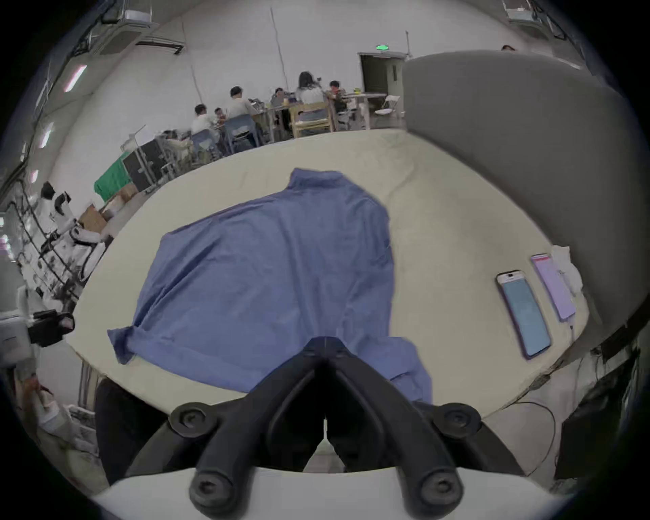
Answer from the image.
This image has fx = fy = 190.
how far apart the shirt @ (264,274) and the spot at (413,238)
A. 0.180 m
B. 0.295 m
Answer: B
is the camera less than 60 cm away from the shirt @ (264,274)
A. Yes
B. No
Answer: A
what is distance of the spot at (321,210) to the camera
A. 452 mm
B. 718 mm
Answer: A
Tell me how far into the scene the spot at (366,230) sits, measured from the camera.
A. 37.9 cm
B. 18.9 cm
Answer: A
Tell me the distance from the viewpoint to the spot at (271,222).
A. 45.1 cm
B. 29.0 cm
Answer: A
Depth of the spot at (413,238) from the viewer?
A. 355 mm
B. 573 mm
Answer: A
